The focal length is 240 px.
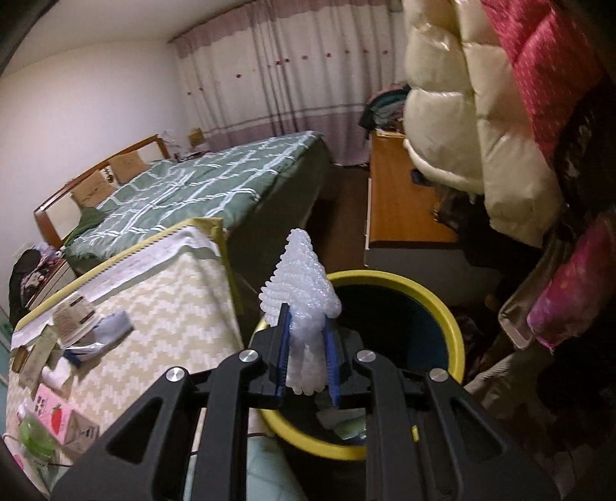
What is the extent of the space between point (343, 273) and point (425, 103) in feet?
0.873

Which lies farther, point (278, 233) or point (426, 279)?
point (278, 233)

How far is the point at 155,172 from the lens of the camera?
205.0 centimetres

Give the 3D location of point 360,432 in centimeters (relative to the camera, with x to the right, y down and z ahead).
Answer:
(9.6, 31.6, 31.7)

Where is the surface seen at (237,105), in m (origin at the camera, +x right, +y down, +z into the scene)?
(-0.916, -1.975, 2.642)

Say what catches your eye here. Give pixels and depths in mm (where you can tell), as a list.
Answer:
- yellow-rimmed bin [454,328]: 214 mm
- white foam fruit net [304,305]

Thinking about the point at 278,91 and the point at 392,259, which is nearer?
the point at 392,259

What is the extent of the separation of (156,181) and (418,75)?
7.820 ft

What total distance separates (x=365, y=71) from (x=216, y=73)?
6.455 feet

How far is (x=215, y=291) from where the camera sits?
1.046 feet

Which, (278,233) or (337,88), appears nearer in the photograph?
(278,233)

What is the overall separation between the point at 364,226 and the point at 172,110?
10.278 feet

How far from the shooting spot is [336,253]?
1546 millimetres

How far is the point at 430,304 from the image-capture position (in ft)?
0.831

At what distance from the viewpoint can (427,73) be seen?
0.204 m

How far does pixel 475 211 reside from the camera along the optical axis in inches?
11.66

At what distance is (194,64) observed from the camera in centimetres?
229.5

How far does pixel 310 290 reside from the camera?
11.9 centimetres
